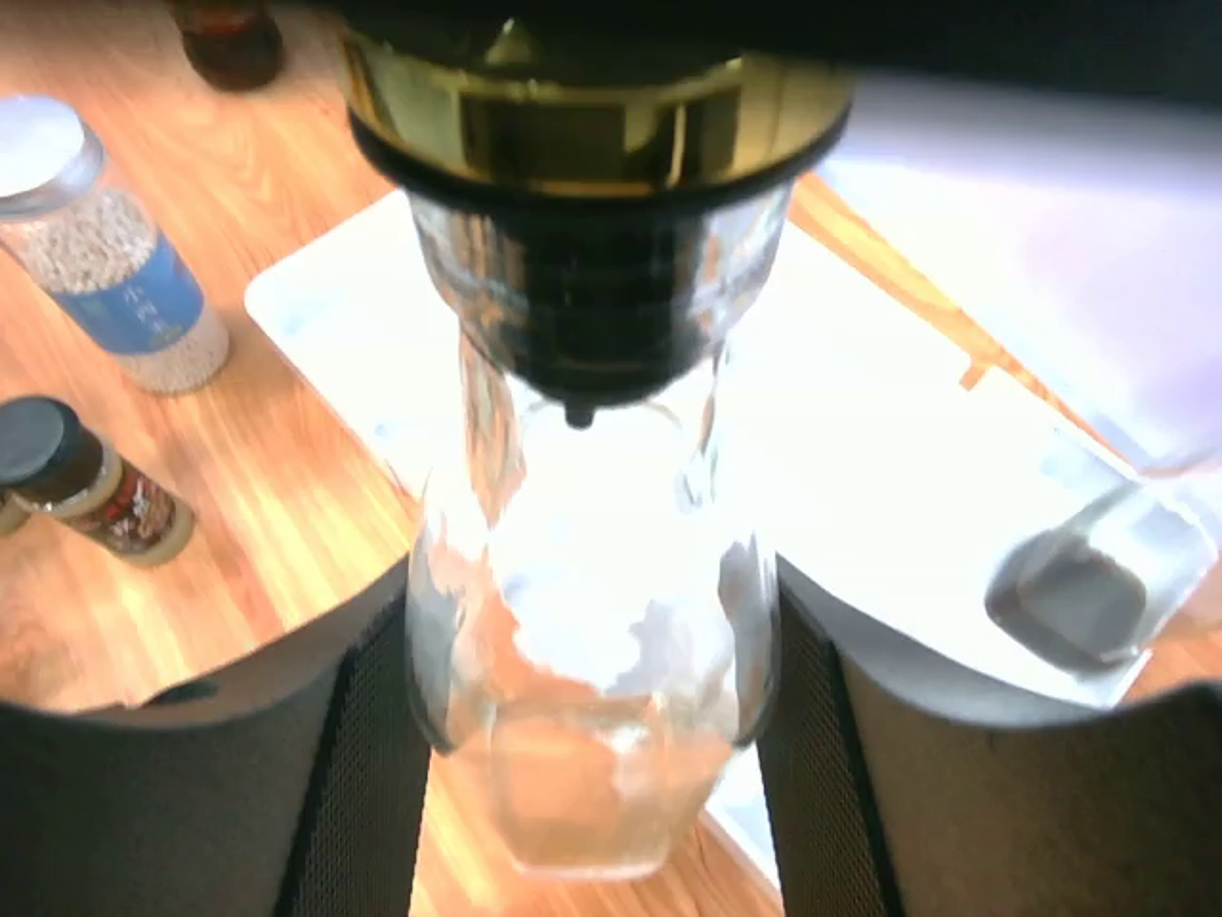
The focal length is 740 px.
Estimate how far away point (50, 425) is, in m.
0.287
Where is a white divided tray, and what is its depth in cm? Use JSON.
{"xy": [902, 478], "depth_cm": 40.3}
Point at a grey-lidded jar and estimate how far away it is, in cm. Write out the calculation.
Position in the image: (83, 234)
Endpoints: (38, 285), (145, 211)
Size in pixels = sqrt((145 - 38)^2 + (285 - 211)^2) = 130 px
Physical size: about 5.7 cm
Depth = focal length * physical size / size in pixels = 740 * 5.7 / 130 = 32.4 cm
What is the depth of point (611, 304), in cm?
6.1
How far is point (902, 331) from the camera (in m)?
0.418
